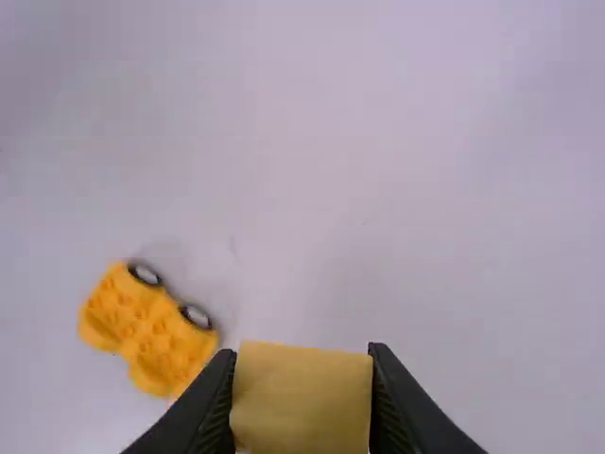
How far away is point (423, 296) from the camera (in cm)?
25.9

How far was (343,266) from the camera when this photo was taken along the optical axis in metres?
0.27

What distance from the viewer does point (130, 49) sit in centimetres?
29.7

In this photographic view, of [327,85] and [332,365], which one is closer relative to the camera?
[332,365]

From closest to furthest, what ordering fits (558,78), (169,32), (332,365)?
(332,365) → (558,78) → (169,32)

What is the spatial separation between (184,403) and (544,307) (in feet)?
0.86

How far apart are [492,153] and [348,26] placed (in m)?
0.14

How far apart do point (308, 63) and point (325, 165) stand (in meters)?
0.08

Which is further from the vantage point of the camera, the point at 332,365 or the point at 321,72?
the point at 321,72

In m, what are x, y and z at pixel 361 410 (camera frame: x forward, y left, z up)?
(0.081, -0.013, -0.039)

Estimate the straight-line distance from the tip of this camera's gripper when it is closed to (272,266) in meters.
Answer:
0.18

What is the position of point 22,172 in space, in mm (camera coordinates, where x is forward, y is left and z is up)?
(299, 229, 48)

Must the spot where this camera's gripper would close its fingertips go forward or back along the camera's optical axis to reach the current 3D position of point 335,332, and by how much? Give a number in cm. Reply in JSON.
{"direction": "forward", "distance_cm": 16.9}

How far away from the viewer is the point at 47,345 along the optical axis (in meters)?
0.29

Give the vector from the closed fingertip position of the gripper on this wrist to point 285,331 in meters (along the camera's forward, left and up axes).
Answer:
(0.173, 0.014, -0.037)

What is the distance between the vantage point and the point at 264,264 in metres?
0.27

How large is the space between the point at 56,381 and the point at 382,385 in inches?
12.06

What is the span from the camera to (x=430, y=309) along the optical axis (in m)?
0.26

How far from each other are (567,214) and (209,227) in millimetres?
255

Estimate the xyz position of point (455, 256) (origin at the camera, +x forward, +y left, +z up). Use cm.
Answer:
(25.9, -10.6, -1.8)

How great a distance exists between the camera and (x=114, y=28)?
0.30 m

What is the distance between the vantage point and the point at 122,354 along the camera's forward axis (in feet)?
0.84

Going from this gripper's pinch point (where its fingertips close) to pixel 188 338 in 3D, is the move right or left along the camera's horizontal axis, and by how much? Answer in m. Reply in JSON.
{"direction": "left", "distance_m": 0.078}

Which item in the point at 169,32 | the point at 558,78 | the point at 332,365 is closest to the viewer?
the point at 332,365

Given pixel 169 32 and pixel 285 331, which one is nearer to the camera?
pixel 285 331

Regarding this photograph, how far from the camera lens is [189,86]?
289mm

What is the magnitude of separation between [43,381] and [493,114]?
1.287 ft
